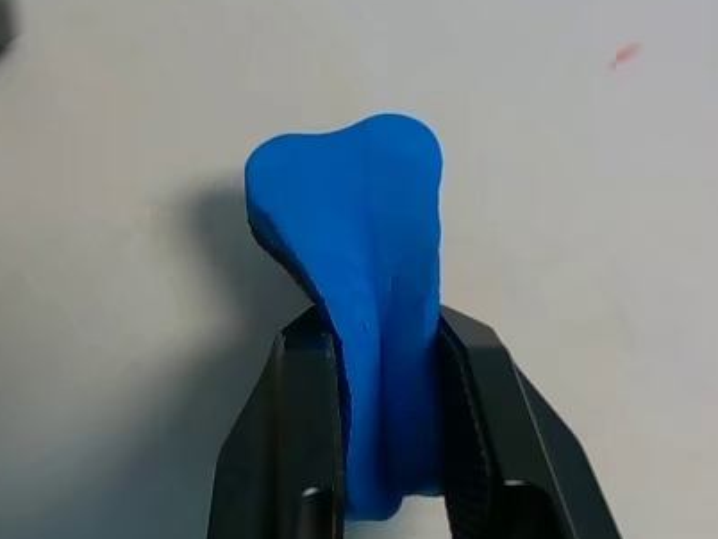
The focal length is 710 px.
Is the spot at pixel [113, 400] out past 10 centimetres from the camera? Yes.
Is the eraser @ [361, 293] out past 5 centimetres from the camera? Yes.
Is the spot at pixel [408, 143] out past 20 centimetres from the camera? No.
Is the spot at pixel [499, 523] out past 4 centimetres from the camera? Yes.
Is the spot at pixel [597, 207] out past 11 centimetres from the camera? Yes.
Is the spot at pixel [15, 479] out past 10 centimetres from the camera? Yes.
